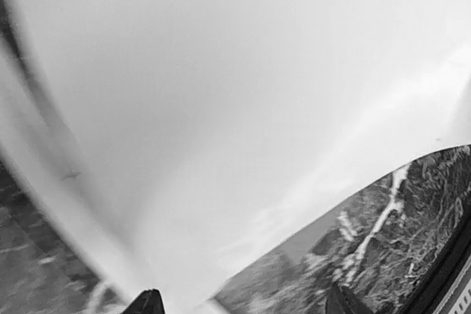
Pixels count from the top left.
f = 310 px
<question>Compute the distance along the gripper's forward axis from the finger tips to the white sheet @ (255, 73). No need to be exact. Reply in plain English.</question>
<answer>Ignoring sideways offset, the white sheet @ (255, 73) is ahead of the fingertips along the tool axis by 139 mm.</answer>
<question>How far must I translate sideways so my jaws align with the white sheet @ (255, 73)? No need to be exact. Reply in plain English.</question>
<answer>The horizontal offset in the image from the tool tip to the white sheet @ (255, 73) is 8 mm right.</answer>
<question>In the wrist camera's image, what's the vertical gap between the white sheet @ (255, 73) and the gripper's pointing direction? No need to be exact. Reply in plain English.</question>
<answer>In the tool frame, the up-or-down offset from the tool line to the white sheet @ (255, 73) is 43 mm up.</answer>
